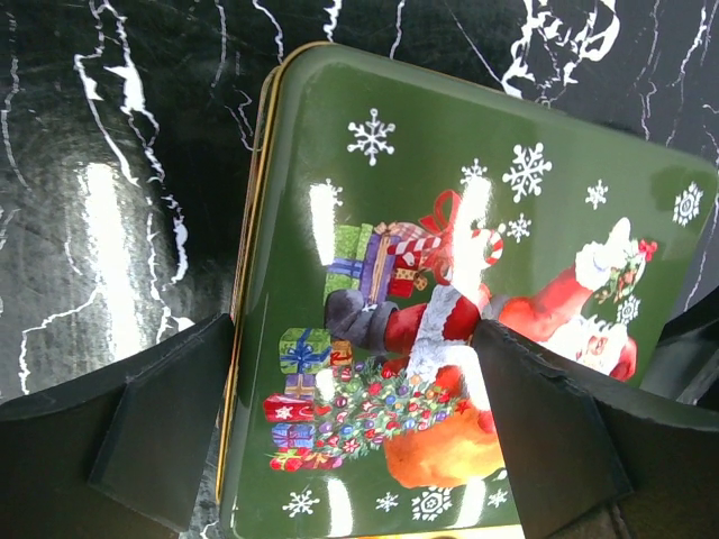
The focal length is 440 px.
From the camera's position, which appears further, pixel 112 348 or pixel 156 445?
pixel 112 348

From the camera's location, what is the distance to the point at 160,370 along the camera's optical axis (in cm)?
9.5

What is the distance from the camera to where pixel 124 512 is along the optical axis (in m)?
0.081

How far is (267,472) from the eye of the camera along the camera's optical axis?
0.478 ft

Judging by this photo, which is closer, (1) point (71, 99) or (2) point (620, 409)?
(2) point (620, 409)

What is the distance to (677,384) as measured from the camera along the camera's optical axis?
221 millimetres

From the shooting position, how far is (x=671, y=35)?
8.12 inches

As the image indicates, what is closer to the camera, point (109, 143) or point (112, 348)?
point (109, 143)

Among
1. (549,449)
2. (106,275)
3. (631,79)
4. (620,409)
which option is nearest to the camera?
(620,409)

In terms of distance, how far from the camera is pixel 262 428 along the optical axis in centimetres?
13.9

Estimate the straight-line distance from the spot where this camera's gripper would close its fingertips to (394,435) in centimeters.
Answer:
4.1

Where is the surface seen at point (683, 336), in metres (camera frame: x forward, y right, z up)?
(0.211, 0.157, -0.031)

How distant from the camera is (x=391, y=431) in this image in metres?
0.154

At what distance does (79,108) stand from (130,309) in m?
0.076

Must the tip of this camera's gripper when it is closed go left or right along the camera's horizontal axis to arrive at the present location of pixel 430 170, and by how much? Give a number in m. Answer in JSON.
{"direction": "right", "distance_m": 0.022}

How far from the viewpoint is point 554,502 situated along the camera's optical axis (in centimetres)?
9.2

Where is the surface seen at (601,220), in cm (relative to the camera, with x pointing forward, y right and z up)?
(15.3, 8.4, 1.9)

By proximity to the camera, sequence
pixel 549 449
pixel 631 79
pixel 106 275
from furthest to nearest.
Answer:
1. pixel 631 79
2. pixel 106 275
3. pixel 549 449

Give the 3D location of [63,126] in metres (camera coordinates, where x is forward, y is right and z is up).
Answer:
(0.147, -0.101, 0.050)

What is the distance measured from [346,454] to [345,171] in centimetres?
9.6

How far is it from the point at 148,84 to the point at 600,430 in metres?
0.166

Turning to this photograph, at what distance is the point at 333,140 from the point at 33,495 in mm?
96

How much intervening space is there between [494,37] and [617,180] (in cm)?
8.0

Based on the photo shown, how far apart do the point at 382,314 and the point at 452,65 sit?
112 mm

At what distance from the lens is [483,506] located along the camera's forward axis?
0.589 ft

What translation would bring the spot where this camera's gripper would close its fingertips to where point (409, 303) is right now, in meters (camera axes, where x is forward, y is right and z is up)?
(-0.009, 0.017, 0.010)

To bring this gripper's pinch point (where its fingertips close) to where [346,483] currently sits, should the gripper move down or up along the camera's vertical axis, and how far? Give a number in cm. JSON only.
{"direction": "down", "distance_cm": 5.6}
